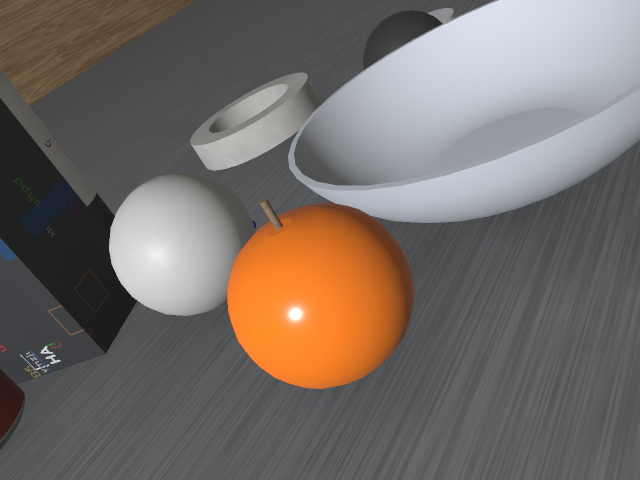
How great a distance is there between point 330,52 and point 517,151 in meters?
0.489

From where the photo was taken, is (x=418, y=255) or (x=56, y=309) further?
(x=56, y=309)

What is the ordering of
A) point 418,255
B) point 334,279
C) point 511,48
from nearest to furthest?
point 334,279 → point 418,255 → point 511,48

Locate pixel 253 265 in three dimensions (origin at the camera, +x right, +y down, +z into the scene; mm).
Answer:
(-20, 8, 171)

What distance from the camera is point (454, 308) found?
0.646 feet

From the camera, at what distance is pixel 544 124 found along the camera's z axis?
26.2 cm

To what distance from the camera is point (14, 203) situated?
0.273 meters

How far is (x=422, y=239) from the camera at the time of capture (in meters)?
0.241

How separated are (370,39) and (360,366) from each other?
0.780 feet

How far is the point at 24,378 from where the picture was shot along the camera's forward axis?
31.2cm

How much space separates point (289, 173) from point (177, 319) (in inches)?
5.30

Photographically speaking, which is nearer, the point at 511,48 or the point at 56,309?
the point at 56,309

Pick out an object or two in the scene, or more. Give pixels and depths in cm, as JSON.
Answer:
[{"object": "bowl", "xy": [480, 112], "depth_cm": 30.1}]

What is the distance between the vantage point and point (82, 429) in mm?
247

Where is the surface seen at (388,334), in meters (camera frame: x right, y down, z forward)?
(0.020, 0.028, 0.169)

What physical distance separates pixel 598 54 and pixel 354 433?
208mm

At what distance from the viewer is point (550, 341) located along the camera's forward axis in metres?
0.166

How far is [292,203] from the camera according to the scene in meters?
0.337
